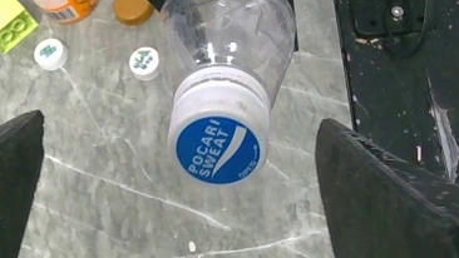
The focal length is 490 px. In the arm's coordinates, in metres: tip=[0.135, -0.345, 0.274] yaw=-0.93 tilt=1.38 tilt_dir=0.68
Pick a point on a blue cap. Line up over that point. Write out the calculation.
Blue cap: at (216, 144)
Where the gripper would land: (179, 128)
Offset right in the image ≈ 0.012 m
Offset up in the image ≈ -0.007 m
Image right, in the arm's axes = (cos(yaw), sin(yaw)) = (cos(-0.93), sin(-0.93)) = (0.598, -0.802)
Image up, in the arm's axes = (-sin(yaw), cos(yaw)) = (0.802, 0.598)
Move = offset right × image right + offset up × image up = 0.012 × (0.598, -0.802) + (-0.007) × (0.802, 0.598) = (0.002, -0.014) m
New position = tip + move = (0.135, -0.345) + (0.002, -0.014) = (0.137, -0.359) m
Length of the move = √(0.002² + (-0.014)²) = 0.014 m
Lined up already (within 0.02 m)? 0.014 < 0.02, so yes
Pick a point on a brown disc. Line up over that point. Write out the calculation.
Brown disc: at (132, 6)
Where the gripper would land: (179, 128)
Offset right in the image ≈ -0.111 m
Offset up in the image ≈ 0.229 m
Image right, in the arm's axes = (cos(yaw), sin(yaw)) = (cos(-0.93), sin(-0.93)) = (0.598, -0.802)
Image up, in the arm's axes = (-sin(yaw), cos(yaw)) = (0.802, 0.598)
Move = offset right × image right + offset up × image up = -0.111 × (0.598, -0.802) + 0.229 × (0.802, 0.598) = (0.117, 0.226) m
New position = tip + move = (0.135, -0.345) + (0.117, 0.226) = (0.252, -0.119) m
Length of the move = √(0.117² + 0.226²) = 0.254 m
Lined up already (within 0.02 m)? 0.254 ≥ 0.02, so no
